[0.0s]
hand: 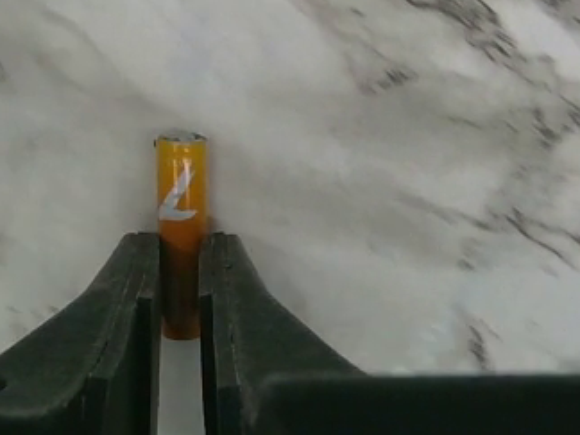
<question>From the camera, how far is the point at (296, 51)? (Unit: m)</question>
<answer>Around 0.146 metres.</answer>
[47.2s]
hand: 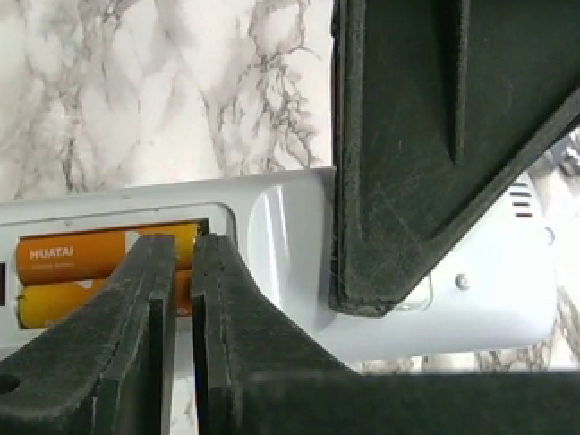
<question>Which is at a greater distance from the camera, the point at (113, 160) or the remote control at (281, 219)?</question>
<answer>the point at (113, 160)</answer>
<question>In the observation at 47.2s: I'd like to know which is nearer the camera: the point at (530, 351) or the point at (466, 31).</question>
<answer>The point at (466, 31), I think.</answer>
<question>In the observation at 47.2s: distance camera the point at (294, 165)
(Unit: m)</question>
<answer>Somewhere near 0.461 metres.</answer>
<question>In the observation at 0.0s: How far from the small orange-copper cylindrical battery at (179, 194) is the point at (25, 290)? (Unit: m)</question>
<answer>Close to 0.043 metres.</answer>
